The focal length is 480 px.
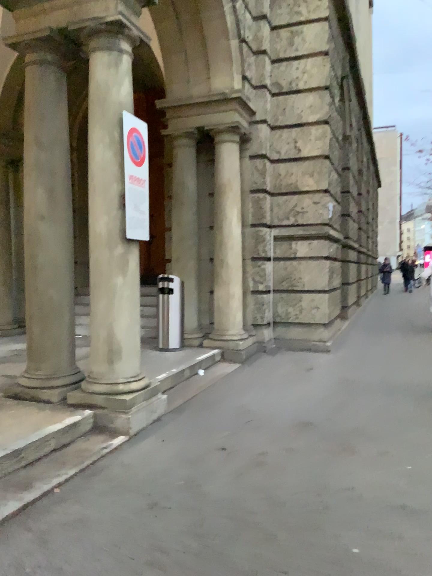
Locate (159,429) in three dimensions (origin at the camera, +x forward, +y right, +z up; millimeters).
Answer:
(3840, -444, -1188)

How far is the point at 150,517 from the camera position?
255 centimetres

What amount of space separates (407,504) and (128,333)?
7.65 feet

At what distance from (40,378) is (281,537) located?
2.59m

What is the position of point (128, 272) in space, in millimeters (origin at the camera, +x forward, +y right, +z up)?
(3906, -709, 77)

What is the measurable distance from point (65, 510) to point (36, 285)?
2.11m

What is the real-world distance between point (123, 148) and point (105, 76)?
1.96 feet

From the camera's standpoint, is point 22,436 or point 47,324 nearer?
point 22,436

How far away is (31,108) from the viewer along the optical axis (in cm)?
405

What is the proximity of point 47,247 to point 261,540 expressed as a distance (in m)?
2.90

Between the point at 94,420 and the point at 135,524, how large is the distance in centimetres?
143

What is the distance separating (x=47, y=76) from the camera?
4.11m

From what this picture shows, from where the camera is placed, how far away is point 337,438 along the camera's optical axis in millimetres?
3664

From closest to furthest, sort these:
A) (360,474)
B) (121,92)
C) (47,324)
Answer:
(360,474) < (121,92) < (47,324)

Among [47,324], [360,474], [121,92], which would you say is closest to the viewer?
[360,474]

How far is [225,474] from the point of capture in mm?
3059

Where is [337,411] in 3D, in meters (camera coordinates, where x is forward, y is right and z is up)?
(4.26, 1.09, -1.16)

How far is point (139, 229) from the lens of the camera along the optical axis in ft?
12.9

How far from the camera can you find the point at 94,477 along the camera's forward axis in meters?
2.99

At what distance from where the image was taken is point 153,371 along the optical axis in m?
4.33

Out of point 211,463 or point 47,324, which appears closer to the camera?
point 211,463

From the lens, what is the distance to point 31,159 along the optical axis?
407 cm
